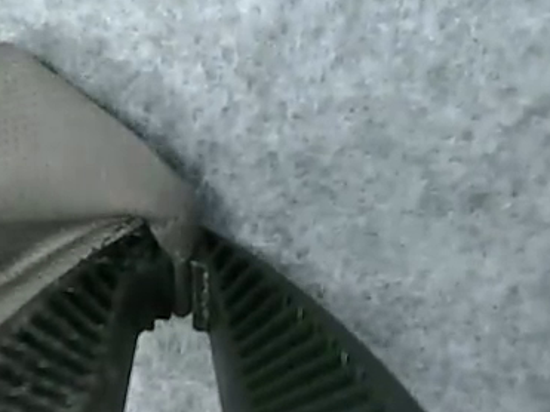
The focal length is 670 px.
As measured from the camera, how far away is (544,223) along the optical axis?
0.119 meters

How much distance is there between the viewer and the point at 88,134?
0.380 feet

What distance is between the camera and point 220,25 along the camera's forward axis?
113 mm

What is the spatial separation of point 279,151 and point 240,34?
0.070 ft

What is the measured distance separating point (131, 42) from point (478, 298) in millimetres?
75

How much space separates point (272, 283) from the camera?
11.3cm

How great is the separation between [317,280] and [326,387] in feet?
0.102

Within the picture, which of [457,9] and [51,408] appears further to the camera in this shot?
[457,9]

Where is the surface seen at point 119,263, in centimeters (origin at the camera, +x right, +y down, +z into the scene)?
(-2.7, 1.0, 11.6)

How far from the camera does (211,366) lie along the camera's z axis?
129mm

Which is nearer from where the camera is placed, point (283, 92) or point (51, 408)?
point (51, 408)

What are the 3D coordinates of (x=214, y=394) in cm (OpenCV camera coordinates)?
(-1.2, 3.6, 13.1)

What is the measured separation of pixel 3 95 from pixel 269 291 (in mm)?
58

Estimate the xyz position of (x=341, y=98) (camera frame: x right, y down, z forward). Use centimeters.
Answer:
(1.1, -1.8, 11.5)

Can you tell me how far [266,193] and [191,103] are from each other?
0.068 feet

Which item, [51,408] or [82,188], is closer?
[51,408]

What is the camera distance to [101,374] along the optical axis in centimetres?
9.5

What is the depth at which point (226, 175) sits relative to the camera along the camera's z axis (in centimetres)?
11.9

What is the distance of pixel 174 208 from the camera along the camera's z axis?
11.9cm

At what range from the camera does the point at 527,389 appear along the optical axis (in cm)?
12.7
